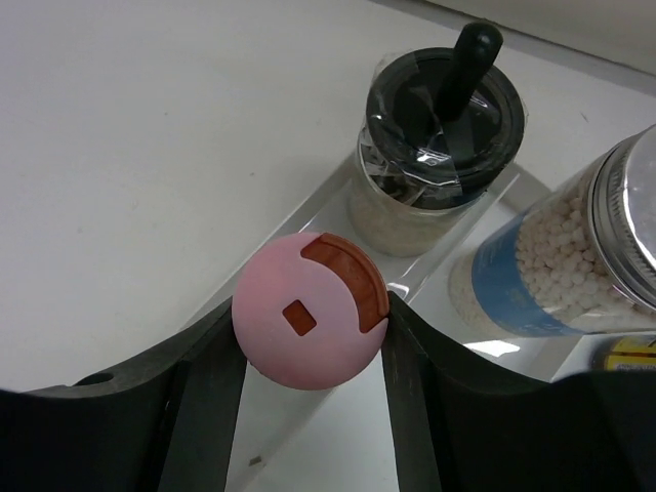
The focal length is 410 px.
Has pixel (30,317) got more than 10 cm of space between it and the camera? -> yes
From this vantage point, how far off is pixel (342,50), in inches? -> 11.7 in
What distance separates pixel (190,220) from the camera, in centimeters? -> 26.1 cm
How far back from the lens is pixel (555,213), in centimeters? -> 14.4 cm
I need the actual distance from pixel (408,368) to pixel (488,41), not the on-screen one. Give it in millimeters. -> 94 mm
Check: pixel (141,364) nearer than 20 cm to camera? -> yes
